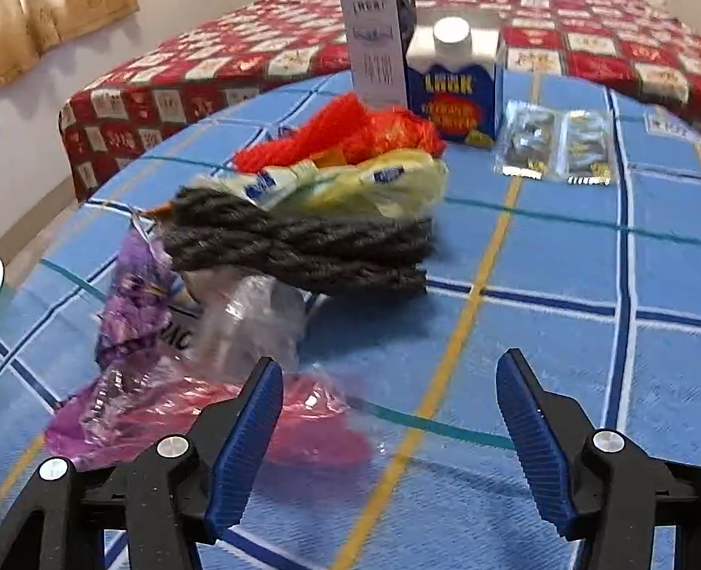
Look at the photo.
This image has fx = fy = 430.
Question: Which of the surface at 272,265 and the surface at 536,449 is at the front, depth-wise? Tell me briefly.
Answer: Should be the surface at 536,449.

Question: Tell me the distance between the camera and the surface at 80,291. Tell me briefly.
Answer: I'd say 25.8 centimeters.

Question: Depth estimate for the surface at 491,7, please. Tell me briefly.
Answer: Close to 81.9 centimeters.

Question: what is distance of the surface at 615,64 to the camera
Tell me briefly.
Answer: Close to 46.5 centimeters.

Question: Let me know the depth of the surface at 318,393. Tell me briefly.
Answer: Close to 16.3 centimeters.

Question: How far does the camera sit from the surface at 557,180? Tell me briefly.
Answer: 27.4 centimeters or so.

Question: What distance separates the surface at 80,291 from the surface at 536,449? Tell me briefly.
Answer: About 28.9 centimeters, straight-line.

